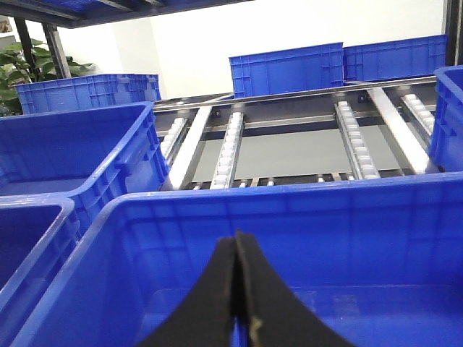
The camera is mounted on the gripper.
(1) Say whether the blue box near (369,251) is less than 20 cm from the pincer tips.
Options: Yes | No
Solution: No
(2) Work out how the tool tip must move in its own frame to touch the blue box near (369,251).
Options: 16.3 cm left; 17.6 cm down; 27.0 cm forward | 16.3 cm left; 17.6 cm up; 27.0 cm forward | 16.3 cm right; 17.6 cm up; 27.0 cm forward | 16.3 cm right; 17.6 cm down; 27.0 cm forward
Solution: 16.3 cm right; 17.6 cm down; 27.0 cm forward
